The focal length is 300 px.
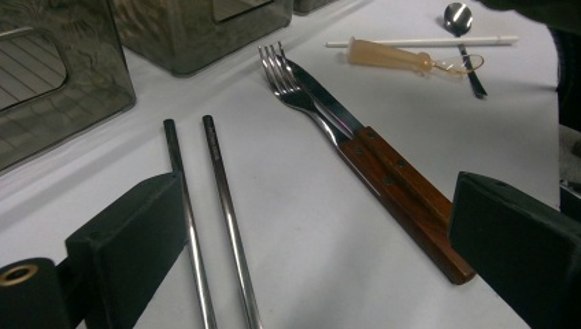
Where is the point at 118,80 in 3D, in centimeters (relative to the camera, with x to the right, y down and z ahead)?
(-10.3, -5.1, 17.7)

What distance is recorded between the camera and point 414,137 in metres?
0.216

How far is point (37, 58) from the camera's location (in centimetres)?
13.9

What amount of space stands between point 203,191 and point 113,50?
0.094 metres

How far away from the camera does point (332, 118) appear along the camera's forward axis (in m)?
0.209

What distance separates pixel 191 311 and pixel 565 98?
37.0cm

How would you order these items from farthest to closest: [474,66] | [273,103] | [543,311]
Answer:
[474,66], [273,103], [543,311]

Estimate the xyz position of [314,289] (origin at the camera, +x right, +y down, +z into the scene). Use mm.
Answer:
(11, 57, 134)

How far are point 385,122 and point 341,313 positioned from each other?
0.144 metres

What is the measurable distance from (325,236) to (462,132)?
15.1 cm

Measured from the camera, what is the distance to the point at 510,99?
27.3cm

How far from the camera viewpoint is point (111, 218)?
2.53 inches

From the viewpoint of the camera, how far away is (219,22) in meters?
0.222

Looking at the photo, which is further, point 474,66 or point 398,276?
point 474,66

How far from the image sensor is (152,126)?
187 millimetres

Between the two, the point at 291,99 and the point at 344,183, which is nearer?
the point at 344,183

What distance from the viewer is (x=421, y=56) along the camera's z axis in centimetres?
27.8
